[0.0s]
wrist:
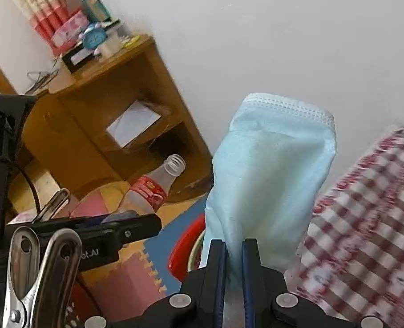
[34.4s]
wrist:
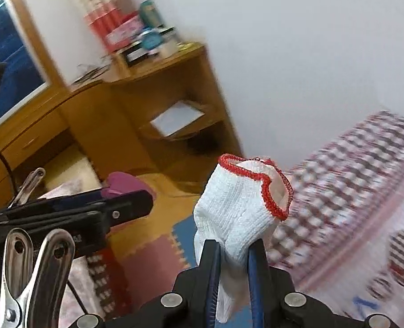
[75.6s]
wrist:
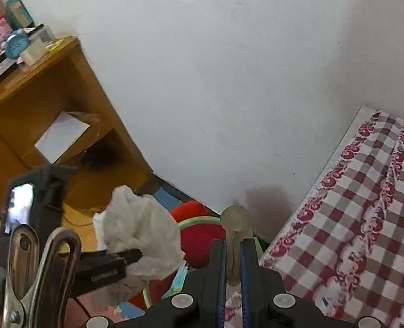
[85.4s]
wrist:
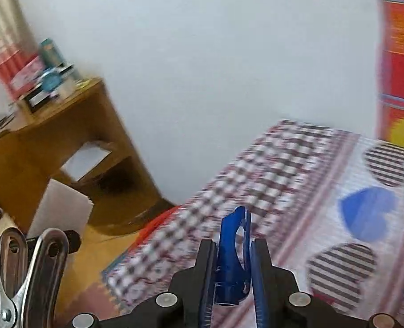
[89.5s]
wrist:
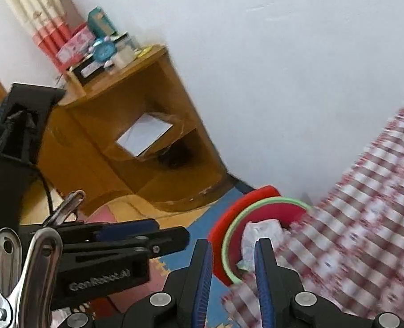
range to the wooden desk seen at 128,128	138.4 cm
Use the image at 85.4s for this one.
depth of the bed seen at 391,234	23.8 cm
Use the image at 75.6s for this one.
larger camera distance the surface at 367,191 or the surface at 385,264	The surface at 367,191
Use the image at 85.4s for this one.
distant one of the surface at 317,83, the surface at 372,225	The surface at 317,83
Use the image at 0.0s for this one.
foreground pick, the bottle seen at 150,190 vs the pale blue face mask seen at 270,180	The pale blue face mask
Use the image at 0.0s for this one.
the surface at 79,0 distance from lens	146.8 cm
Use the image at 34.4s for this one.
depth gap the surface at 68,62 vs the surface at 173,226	36.4 cm
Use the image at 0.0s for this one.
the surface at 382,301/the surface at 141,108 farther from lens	The surface at 141,108
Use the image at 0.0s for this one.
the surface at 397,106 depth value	26.7 cm
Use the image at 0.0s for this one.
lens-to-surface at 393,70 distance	24.2 cm
